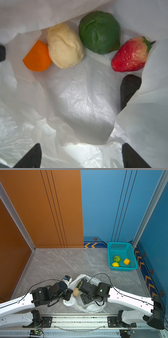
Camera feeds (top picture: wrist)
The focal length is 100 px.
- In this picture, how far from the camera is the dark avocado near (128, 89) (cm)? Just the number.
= 18.7
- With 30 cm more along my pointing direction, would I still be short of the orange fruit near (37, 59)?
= No
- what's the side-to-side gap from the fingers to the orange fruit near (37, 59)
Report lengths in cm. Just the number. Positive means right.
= -8.4
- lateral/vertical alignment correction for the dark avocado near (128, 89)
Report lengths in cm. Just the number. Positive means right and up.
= (8.6, 0.3)
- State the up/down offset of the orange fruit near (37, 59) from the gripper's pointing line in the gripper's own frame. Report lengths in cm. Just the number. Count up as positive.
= 4.6
